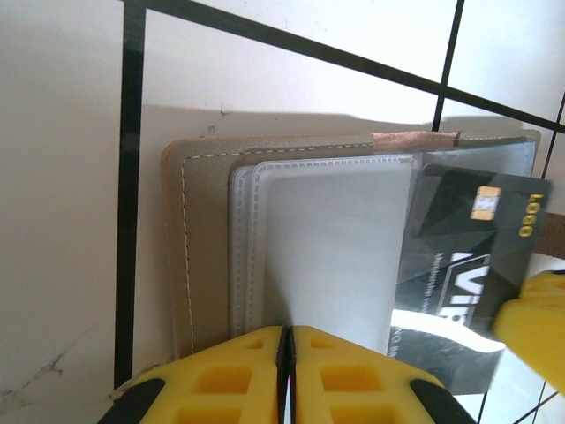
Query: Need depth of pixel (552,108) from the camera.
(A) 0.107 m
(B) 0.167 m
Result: B
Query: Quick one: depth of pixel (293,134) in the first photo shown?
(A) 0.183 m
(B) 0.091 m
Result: B
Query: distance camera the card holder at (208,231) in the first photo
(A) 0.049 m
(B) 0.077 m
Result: B
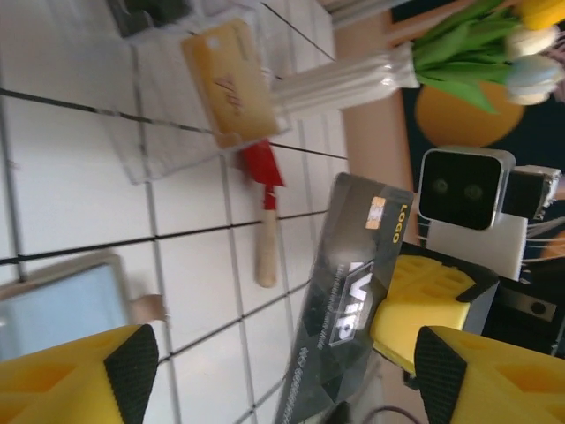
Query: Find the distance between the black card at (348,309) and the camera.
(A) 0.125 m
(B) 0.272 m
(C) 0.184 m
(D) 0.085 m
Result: A
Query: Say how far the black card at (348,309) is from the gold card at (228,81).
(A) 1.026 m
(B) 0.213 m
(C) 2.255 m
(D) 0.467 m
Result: B
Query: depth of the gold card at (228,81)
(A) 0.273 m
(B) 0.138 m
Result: A
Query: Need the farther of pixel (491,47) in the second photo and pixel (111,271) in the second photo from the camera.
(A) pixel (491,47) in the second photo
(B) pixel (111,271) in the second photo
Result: A
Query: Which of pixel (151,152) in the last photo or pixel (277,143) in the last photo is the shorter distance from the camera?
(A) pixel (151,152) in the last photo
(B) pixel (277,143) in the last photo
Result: A
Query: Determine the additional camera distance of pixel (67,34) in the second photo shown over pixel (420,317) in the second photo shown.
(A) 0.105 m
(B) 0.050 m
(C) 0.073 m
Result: A
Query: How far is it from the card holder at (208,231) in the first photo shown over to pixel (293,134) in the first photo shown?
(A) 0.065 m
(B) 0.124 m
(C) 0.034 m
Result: C
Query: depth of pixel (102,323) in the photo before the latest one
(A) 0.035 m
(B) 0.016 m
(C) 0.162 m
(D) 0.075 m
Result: D
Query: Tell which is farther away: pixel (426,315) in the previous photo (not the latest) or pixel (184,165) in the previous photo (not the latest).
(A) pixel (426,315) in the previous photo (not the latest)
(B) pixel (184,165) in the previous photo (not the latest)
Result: A
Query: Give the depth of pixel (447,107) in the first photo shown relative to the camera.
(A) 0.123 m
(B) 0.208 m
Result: A
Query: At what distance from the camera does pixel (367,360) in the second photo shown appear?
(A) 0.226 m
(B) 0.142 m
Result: B
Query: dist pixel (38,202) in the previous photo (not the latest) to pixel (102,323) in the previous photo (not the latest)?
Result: 0.029 m
